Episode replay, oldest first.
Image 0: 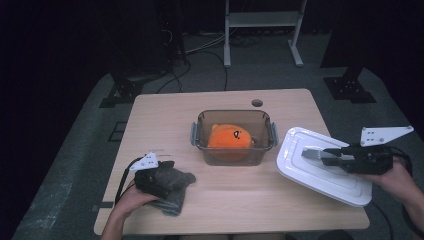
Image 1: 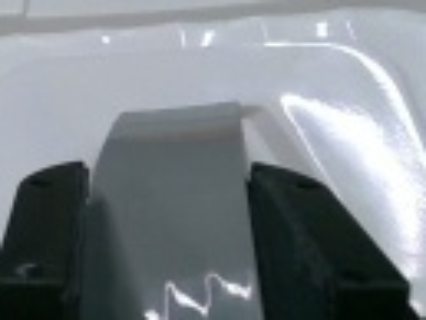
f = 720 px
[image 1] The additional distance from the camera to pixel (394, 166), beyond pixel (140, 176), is 0.05 m.
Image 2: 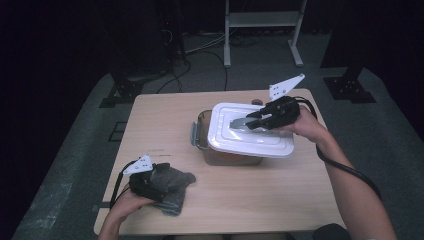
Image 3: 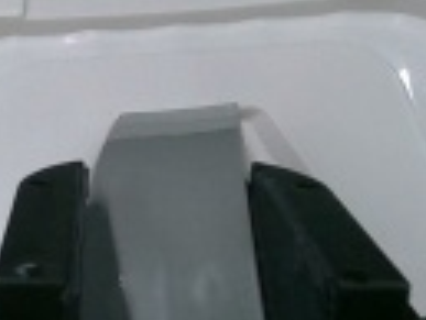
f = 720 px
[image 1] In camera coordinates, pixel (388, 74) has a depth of 0.17 m.
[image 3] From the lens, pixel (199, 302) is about 0.08 m away.
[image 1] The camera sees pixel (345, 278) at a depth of 0.07 m.
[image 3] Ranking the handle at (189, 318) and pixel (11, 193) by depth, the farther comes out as pixel (11, 193).
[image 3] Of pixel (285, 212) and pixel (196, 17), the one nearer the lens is pixel (285, 212).
